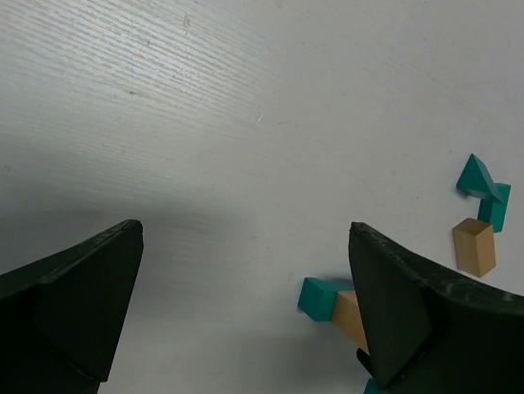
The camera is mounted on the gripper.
Query: If this image were projected onto a see-through screen, is the tan-brown block at x=474, y=236 on the left or right for viewers on the projector's side?
Result: Right.
Query: If a tape measure were stretched from the tan-brown block at x=474, y=236 to the tan block at x=345, y=317, which way would it unroll in the image, left or right?
Result: Left.
Query: If I tell you to grab whichever is farther left in the image, which do you take, the teal block at x=491, y=212 or the tan block at x=345, y=317?
Result: The tan block.
Query: Suppose the image is a map with north at the top. Is the tan-brown block at x=474, y=236 north of the tan block at x=345, y=317?
Result: Yes.
